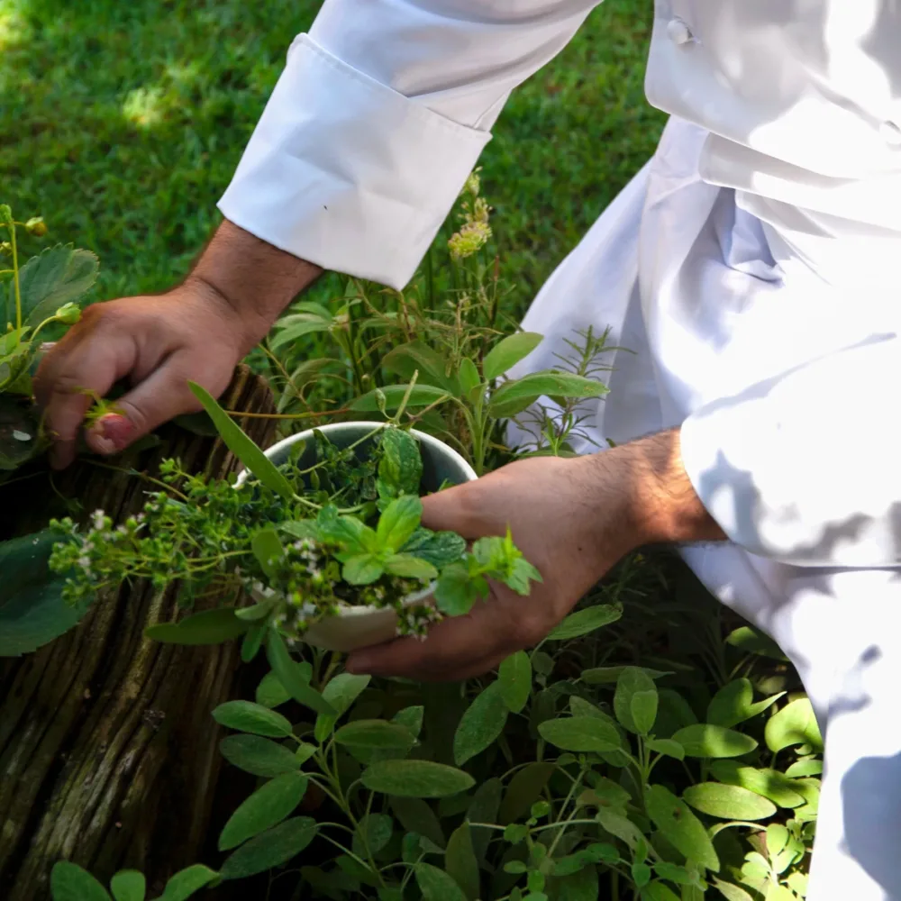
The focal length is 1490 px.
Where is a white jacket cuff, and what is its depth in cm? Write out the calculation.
Pixel: (349, 169)
Opposite edges: (251, 137), (451, 204)
Size in the image = sqrt((451 - 251)**2 + (204 - 137)**2) = 211 px
Real size ~ 14.2 cm
Distance from the camera = focal length * real size / size in the image = 1490 * 14.2 / 211 = 100.3 cm
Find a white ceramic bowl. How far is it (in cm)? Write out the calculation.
Pixel: (433, 477)
Opposite edges: (354, 650), (383, 426)
Size in the image = sqrt((383 - 354)**2 + (650 - 426)**2) = 226 px
Real size ~ 11.9 cm
Distance from the camera = focal length * real size / size in the image = 1490 * 11.9 / 226 = 78.5 cm
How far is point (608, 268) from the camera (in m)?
1.181
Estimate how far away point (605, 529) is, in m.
0.850
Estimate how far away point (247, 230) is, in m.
0.990
